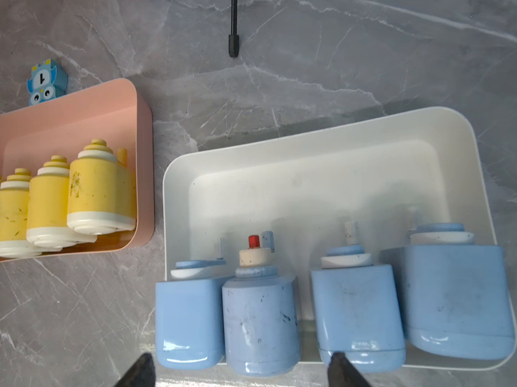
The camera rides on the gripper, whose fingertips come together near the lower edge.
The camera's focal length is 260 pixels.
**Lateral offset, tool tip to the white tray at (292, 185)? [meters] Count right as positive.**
0.050

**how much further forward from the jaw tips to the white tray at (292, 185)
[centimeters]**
19.5

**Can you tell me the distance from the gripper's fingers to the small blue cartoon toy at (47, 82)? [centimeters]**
44.6

